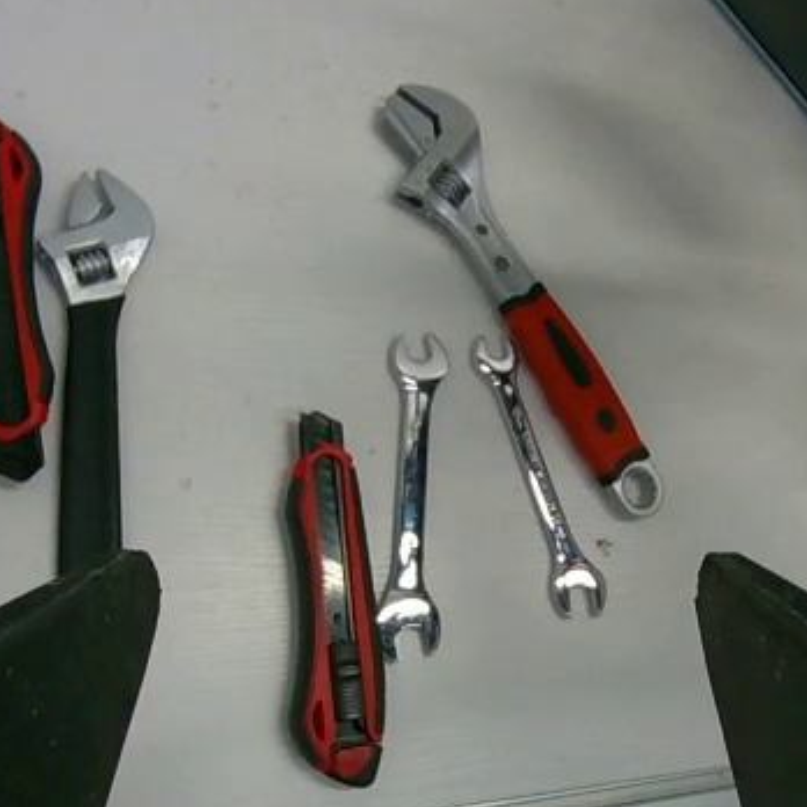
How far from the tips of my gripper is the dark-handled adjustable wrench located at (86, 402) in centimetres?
26.6cm
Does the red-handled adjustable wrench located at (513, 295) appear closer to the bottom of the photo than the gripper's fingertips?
no
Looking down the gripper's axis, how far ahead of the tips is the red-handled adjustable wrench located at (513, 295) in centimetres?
27.6cm
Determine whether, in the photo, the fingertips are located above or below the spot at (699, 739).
above
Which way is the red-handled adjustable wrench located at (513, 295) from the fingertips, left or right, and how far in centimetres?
3.3cm right
